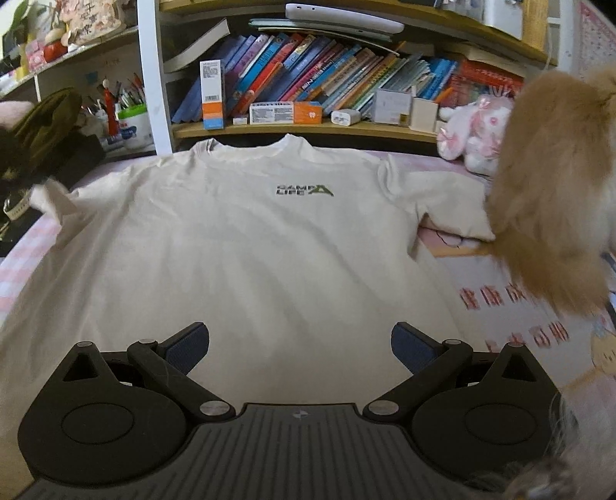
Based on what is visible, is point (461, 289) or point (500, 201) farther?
point (500, 201)

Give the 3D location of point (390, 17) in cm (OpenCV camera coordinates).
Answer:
(17.9, -47.0, 39.8)

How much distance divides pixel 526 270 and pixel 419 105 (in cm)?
44.1

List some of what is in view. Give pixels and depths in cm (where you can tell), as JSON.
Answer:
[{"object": "white post", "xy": [154, 77], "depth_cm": 42.4}, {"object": "fluffy tan animal", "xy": [551, 200]}, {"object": "cream T-shirt", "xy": [246, 246], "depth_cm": 29.4}, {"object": "bookshelf", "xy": [308, 129], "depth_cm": 54.0}, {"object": "pink plush toy", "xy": [474, 135], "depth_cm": 46.1}]

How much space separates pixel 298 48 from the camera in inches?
19.13

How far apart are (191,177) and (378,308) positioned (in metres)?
0.353

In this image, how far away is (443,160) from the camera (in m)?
0.533

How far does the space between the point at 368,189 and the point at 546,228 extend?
9.77 inches

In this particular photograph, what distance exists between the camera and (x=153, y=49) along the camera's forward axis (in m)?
0.385

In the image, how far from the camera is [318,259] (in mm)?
278

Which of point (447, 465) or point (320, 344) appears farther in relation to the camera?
point (320, 344)

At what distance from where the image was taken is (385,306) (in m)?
0.233

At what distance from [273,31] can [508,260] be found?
0.584m

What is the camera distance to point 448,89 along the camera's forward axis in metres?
0.514

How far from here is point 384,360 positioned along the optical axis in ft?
0.639

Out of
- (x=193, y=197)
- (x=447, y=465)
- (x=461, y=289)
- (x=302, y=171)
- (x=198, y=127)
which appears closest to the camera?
(x=447, y=465)

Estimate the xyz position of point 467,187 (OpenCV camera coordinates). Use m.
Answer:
(0.274, -0.111, 0.402)

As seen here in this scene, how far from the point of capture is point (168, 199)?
379mm
